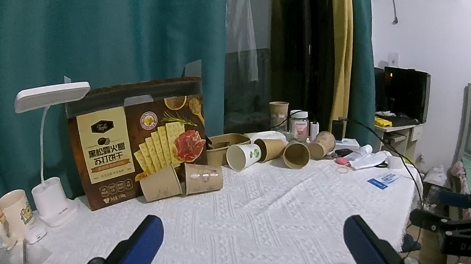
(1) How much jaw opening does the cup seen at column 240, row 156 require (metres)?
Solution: The cup seen at column 240, row 156 measures 0.063 m across.
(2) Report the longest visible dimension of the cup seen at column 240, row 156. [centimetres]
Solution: From one end to the other, the cup seen at column 240, row 156 is roughly 9.8 cm.
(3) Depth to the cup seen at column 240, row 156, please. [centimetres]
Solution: Seen from the camera, the cup seen at column 240, row 156 lies at a depth of 57.8 cm.
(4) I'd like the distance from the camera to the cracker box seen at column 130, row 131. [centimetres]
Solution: The camera is separated from the cracker box seen at column 130, row 131 by 40.9 cm.
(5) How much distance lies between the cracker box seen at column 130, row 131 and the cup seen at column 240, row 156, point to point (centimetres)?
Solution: A straight line from the cracker box seen at column 130, row 131 to the cup seen at column 240, row 156 would be 29.3 cm long.
